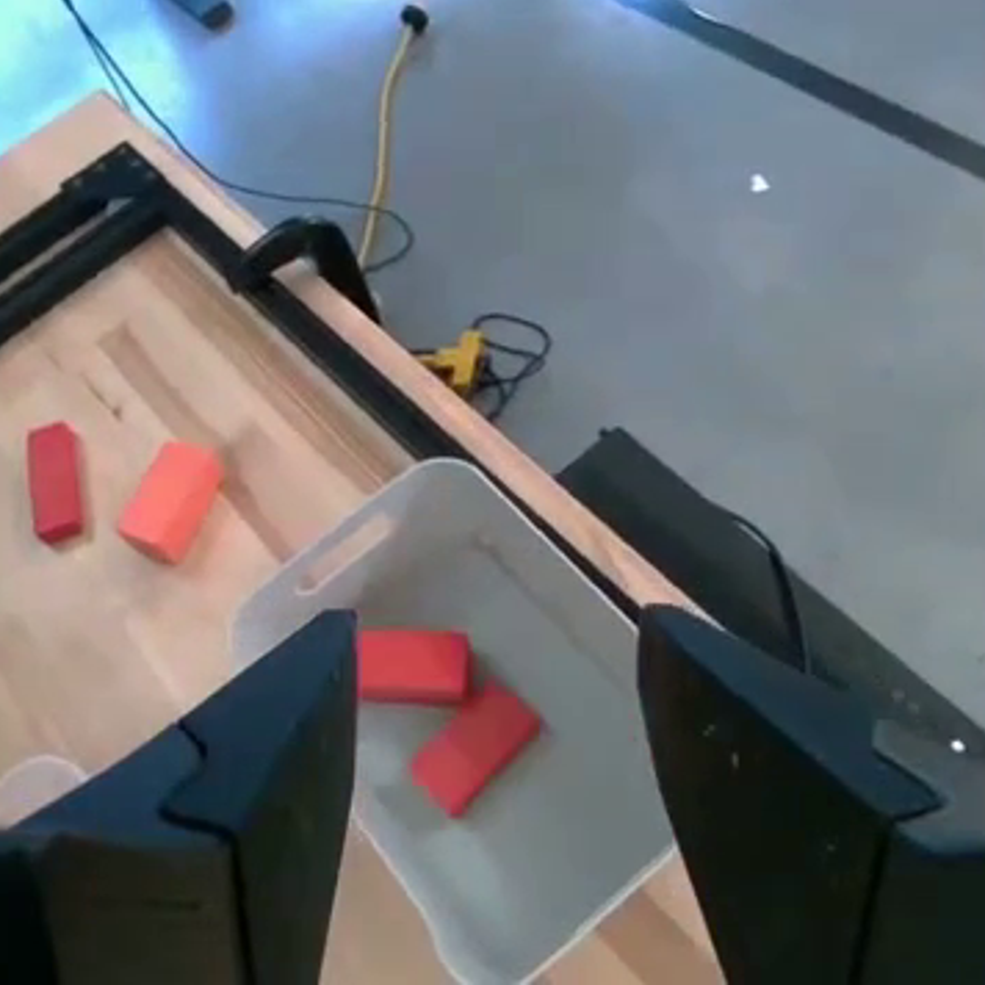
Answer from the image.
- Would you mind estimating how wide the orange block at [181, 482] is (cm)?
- approximately 4.0 centimetres
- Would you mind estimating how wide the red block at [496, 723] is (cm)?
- approximately 3.1 centimetres
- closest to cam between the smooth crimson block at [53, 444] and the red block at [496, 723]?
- the red block
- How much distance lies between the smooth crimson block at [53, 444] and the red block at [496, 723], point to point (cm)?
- approximately 32.3 centimetres
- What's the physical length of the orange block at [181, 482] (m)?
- approximately 0.067 metres
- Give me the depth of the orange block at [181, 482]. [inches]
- approximately 19.9 inches
